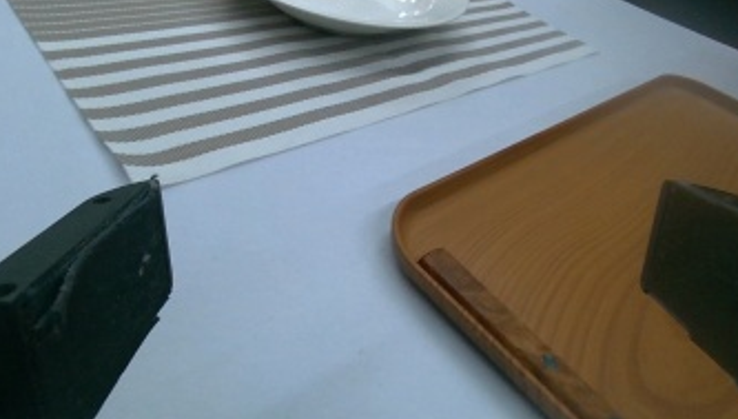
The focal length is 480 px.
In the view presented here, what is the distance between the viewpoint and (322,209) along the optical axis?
0.750 ft

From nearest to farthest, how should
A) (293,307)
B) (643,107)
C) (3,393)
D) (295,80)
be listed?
1. (3,393)
2. (293,307)
3. (295,80)
4. (643,107)

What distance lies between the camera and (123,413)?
147 mm

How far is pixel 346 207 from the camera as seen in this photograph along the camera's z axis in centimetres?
23.4

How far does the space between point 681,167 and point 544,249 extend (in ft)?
0.53

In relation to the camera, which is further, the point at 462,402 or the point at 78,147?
the point at 78,147

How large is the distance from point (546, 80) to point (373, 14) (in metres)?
0.15

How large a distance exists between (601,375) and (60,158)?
0.25m

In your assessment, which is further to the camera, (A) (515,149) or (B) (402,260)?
(A) (515,149)

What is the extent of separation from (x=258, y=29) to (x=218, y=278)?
0.747 ft

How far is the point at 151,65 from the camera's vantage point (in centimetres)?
28.5

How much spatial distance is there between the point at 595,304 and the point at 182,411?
0.571ft

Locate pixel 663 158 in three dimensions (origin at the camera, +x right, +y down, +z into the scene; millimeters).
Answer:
(202, -35, 332)

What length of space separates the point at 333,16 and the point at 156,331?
0.24 metres

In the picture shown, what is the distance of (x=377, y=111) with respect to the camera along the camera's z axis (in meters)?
0.30

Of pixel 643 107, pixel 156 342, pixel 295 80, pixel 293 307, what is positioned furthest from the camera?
pixel 643 107

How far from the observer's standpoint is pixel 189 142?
0.792ft

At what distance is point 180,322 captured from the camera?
0.17 meters

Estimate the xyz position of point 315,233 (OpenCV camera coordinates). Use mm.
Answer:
(-24, 11, 217)

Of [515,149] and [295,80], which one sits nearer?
[515,149]

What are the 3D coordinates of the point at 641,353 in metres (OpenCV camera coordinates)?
(0.113, 0.060, 0.205)

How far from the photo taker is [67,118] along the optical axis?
0.23 metres

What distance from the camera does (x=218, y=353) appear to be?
16.7 cm
